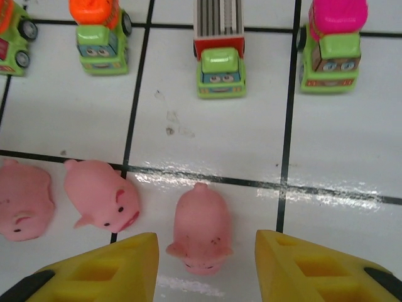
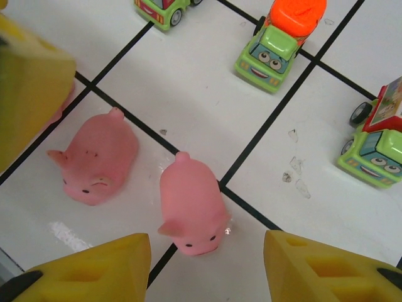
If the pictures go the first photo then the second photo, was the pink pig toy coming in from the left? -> no
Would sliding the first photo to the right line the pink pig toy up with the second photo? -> no
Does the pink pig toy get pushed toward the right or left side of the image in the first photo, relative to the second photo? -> right
